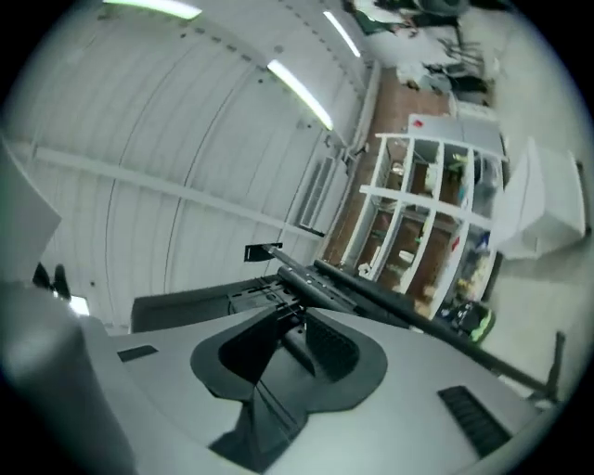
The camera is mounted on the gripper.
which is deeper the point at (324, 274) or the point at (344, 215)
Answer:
the point at (344, 215)
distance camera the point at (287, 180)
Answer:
2.07 metres
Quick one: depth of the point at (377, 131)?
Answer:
2.39 metres
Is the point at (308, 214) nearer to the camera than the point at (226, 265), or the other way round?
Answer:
the point at (226, 265)
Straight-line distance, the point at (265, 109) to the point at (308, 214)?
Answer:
1.65 metres
